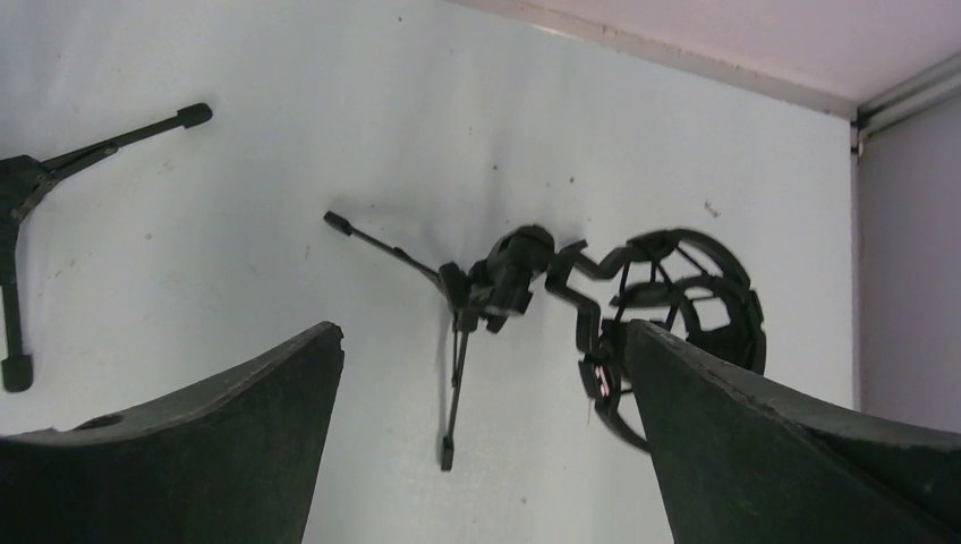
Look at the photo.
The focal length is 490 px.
In the left-right direction, how far is the small tripod stand near (31, 176) from the fingers? Use a full sentence.
Laterally, the small tripod stand near (31, 176) lies away from the gripper tips by 0.274 meters left.
Moving forward 0.1 meters along where it's aimed, does the hand stay short of the small tripod stand near (31, 176)? Yes or no?
Yes.
